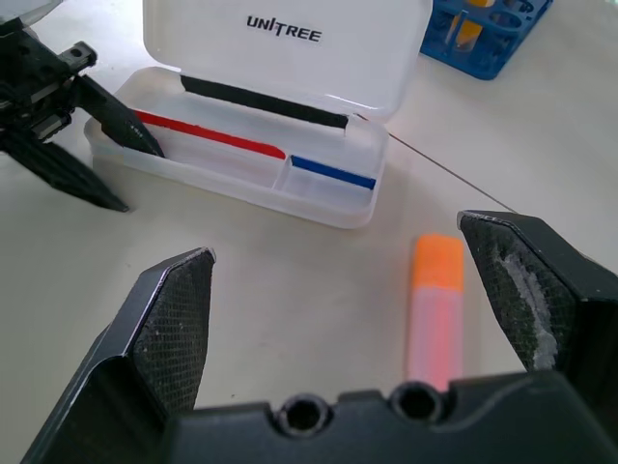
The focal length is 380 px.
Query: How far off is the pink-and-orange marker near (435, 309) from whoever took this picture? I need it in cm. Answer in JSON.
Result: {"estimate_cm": 21.7}
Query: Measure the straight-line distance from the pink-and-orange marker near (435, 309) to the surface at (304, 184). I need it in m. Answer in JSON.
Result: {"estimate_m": 0.116}
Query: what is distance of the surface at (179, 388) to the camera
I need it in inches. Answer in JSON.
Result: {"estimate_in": 2.9}
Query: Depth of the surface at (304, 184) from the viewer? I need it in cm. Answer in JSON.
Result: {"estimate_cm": 26.2}
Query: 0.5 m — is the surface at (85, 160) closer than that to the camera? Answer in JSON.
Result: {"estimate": true}
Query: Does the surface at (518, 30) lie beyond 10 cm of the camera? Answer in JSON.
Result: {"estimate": true}
